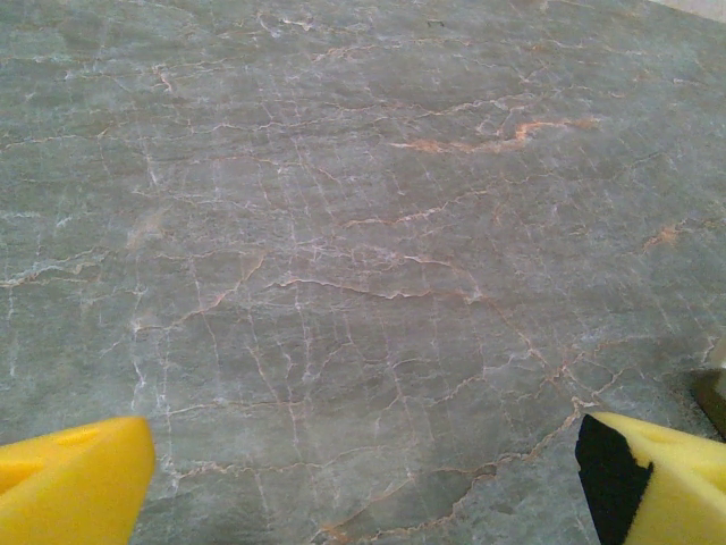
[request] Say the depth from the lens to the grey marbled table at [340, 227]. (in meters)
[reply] 0.222 m.
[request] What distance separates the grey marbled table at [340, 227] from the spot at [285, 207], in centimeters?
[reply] 2.9 cm.
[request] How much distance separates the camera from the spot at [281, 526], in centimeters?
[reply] 15.1 cm.
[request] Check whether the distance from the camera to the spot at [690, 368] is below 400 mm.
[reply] Yes.
